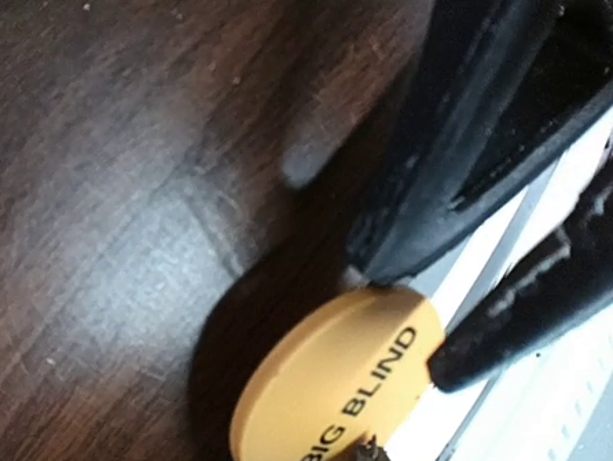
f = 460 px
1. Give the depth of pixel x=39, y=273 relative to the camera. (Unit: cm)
~6.3 cm
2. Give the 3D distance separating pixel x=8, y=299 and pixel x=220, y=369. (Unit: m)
~0.039 m
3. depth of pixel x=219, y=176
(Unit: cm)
~7.7 cm
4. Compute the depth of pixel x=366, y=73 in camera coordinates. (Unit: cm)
~9.1 cm
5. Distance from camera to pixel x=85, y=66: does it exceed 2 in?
yes
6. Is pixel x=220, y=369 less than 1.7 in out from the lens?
no
